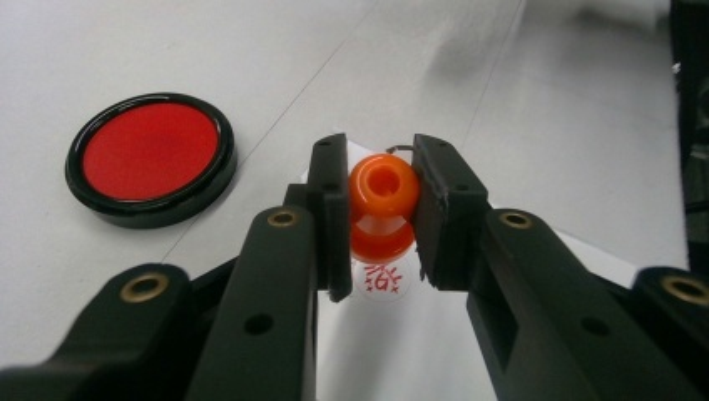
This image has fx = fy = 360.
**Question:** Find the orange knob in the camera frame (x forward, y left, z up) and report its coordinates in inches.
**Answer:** (4.0, -0.3, 0.3)

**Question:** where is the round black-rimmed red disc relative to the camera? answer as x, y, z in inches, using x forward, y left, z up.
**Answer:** (6.1, 3.4, 0.7)

